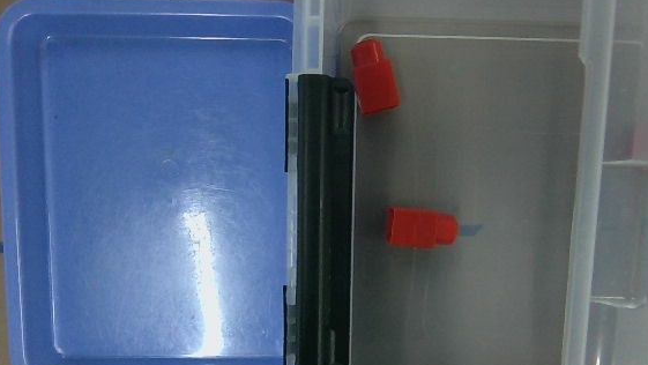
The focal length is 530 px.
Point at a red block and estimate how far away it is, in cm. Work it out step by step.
Position in the image: (417, 228)
Edges: (387, 225), (458, 231)
Size in the image = √((458 − 387)² + (231 − 225)²) = 71 px
Physical size ≈ 6.2 cm
Distance from the camera = focal length × physical size / size in the image = 530 × 6.2 / 71 = 46.3 cm
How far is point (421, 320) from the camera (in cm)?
49.1
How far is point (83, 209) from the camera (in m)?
0.470
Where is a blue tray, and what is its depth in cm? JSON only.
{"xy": [140, 105], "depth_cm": 46.3}
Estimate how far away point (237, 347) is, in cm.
48.8
